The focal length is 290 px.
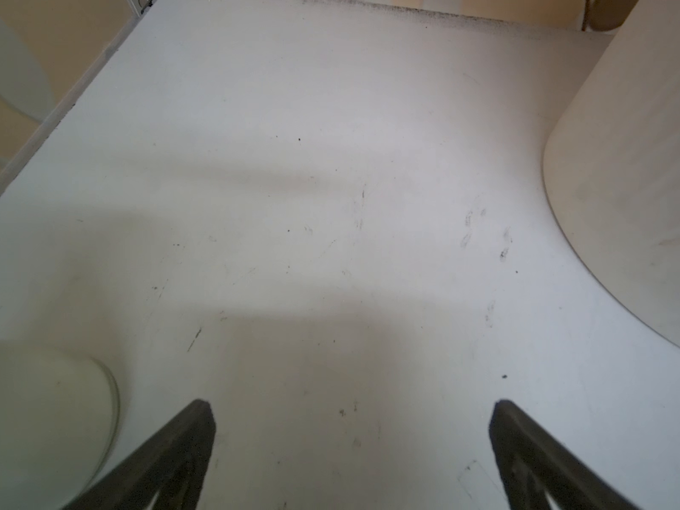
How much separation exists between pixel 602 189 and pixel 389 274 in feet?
0.411

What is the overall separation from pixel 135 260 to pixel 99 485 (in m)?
0.128

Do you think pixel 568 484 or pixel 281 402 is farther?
pixel 281 402

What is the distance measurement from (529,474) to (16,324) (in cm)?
22.7

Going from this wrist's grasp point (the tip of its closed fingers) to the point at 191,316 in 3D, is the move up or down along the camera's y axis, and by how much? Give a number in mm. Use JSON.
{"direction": "up", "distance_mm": 20}

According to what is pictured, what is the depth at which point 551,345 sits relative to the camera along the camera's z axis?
0.488 ft

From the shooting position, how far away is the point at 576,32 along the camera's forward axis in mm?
288

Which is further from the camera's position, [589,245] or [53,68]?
[53,68]

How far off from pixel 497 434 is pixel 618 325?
12.6 cm

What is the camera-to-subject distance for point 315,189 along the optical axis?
0.627 ft

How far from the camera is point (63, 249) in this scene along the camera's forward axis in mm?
169

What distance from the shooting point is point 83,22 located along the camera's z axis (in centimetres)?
28.9

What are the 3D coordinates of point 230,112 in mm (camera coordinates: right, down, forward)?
(-83, -102, 222)

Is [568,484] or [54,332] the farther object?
[54,332]

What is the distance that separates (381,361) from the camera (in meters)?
0.145

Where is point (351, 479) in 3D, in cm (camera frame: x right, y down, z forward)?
(0.5, 9.1, 12.4)

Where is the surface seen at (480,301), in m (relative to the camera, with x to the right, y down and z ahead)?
(0.080, 0.025, 0.159)

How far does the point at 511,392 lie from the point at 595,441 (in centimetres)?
4.1

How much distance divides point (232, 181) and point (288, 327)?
101 mm

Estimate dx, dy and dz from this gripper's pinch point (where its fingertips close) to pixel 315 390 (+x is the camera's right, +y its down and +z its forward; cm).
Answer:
(-1.6, 1.1, 4.3)

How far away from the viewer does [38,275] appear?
0.532 ft

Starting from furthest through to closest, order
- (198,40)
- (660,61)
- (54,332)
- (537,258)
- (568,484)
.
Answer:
(198,40)
(537,258)
(54,332)
(660,61)
(568,484)

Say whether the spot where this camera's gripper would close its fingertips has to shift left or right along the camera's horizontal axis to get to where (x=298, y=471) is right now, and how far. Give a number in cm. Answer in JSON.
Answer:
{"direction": "left", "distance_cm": 2.2}

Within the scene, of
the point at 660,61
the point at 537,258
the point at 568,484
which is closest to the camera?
the point at 568,484

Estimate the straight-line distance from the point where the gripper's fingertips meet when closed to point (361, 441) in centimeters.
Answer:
4.6

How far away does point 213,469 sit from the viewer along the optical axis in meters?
0.125

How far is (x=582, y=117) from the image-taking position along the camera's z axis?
166mm
